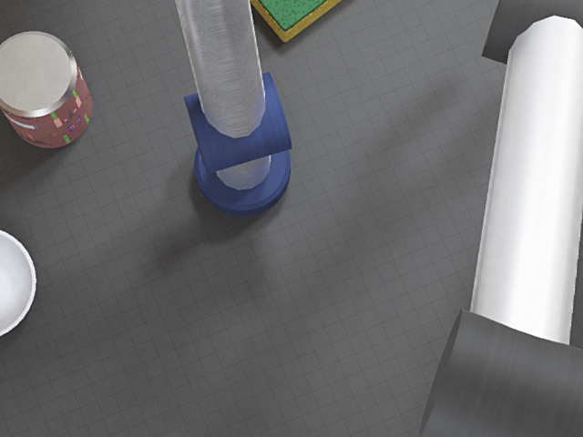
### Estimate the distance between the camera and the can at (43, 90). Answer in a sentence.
Looking through the camera, the can at (43, 90) is about 1.24 m away.

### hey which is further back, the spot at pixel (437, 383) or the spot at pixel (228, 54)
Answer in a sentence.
Comparing the spot at pixel (437, 383) with the spot at pixel (228, 54), the object at greater depth is the spot at pixel (228, 54).

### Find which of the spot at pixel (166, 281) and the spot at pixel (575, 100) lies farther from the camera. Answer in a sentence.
Of the spot at pixel (166, 281) and the spot at pixel (575, 100), the more remote from the camera is the spot at pixel (166, 281).

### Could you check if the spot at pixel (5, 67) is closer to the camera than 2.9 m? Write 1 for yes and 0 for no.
1

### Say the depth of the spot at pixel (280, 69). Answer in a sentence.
The camera is separated from the spot at pixel (280, 69) by 1.35 m.

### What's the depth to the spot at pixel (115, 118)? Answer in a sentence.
The z-distance from the camera to the spot at pixel (115, 118) is 1.34 m.

